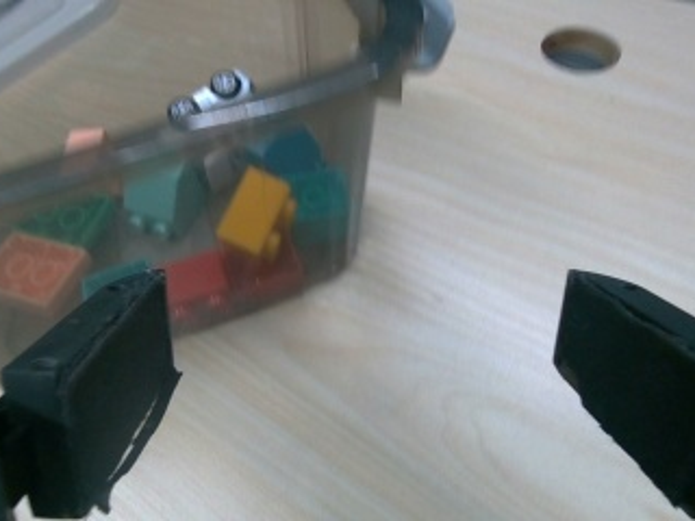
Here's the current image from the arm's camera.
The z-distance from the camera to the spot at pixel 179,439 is 0.201 m.
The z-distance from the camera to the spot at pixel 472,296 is 0.231 m.
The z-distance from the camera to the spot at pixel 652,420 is 0.074 m.
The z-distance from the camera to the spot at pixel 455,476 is 0.190 m.
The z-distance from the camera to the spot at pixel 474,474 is 0.190 m.
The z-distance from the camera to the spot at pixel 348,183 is 0.178 m.
